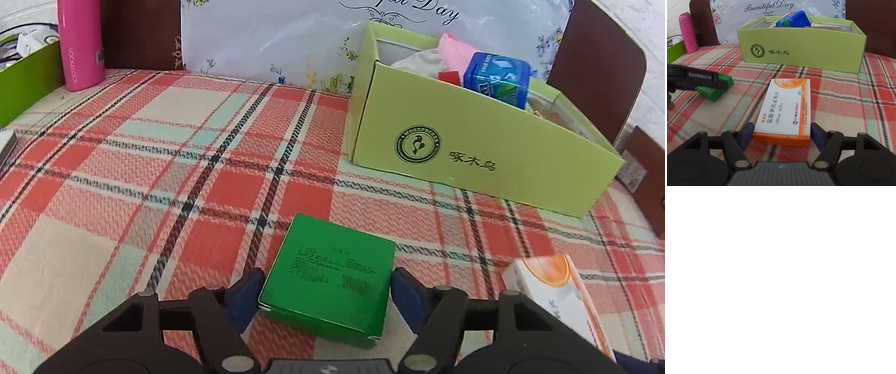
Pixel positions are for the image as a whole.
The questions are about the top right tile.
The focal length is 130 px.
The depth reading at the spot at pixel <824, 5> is 12.4 inches.
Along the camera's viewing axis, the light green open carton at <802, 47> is 10.2 inches out.
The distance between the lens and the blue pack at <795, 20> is 10.0 inches.
